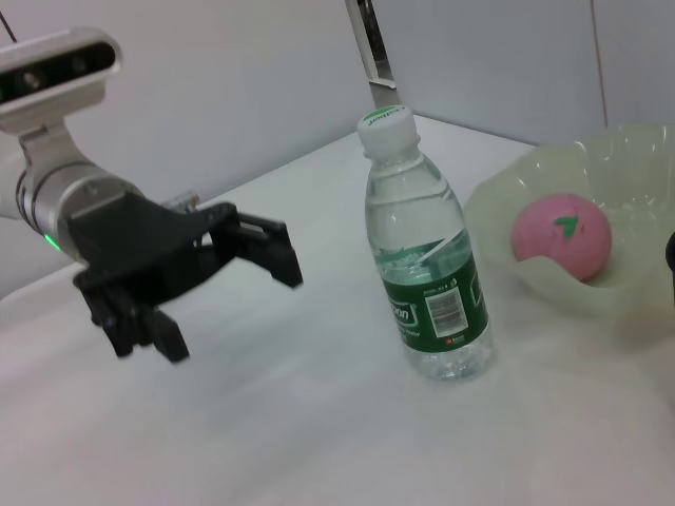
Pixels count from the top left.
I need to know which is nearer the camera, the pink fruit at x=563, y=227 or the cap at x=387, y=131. cap
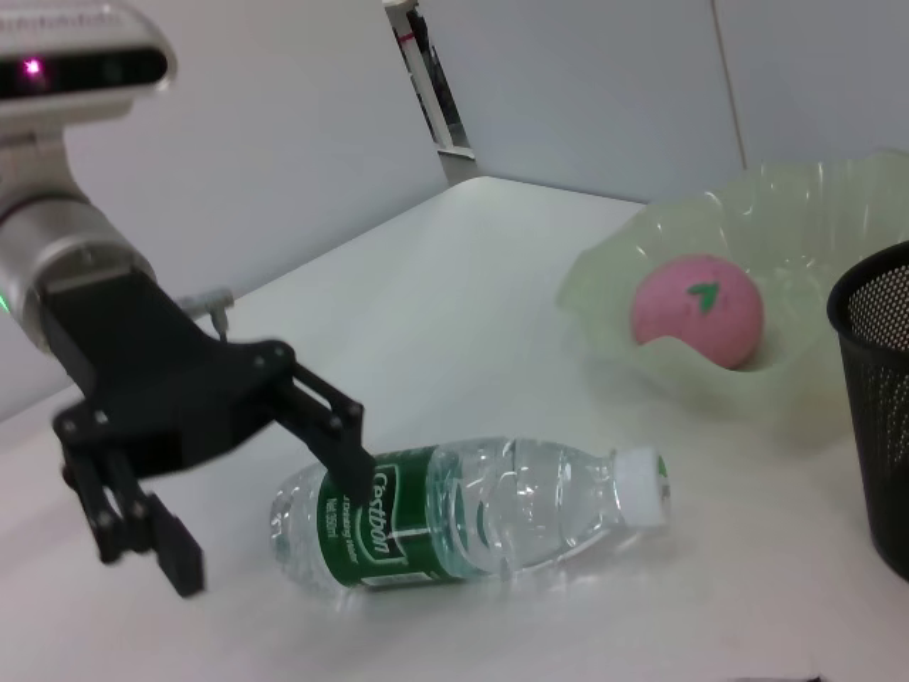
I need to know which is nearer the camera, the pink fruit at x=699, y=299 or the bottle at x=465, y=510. bottle
